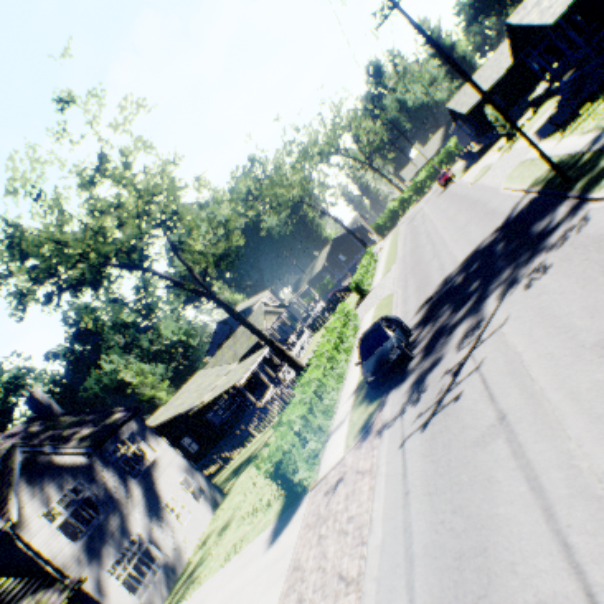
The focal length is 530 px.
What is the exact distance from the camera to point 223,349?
56147 millimetres

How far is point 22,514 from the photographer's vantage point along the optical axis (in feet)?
66.7

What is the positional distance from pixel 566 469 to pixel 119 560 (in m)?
20.1

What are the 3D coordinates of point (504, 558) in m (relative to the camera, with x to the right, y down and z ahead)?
(2.91, 3.73, 7.26)

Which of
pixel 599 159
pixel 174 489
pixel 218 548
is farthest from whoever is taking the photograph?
pixel 174 489

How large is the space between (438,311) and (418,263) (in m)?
15.4

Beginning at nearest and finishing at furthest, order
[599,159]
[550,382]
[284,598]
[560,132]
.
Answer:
[550,382]
[284,598]
[599,159]
[560,132]

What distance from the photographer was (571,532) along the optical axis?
6.66 metres

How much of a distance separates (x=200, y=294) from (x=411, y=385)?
20.1m

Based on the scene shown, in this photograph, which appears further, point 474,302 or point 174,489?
point 174,489

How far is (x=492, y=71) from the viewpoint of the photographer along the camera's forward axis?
2372 inches

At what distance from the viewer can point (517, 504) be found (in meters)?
8.00

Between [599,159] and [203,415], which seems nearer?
[599,159]

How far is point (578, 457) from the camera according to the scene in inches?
304

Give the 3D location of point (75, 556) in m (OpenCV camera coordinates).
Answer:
(-9.13, 10.36, 20.39)

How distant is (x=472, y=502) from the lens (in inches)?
354

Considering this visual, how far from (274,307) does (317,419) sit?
125 ft

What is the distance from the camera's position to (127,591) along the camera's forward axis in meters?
20.7

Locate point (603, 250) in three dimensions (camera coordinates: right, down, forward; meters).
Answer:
(7.34, -1.18, 13.02)

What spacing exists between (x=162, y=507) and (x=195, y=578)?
5980 millimetres

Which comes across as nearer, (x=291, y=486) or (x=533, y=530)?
(x=533, y=530)

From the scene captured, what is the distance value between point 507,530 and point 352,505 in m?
5.98

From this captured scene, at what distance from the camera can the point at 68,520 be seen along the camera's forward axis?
21.8m
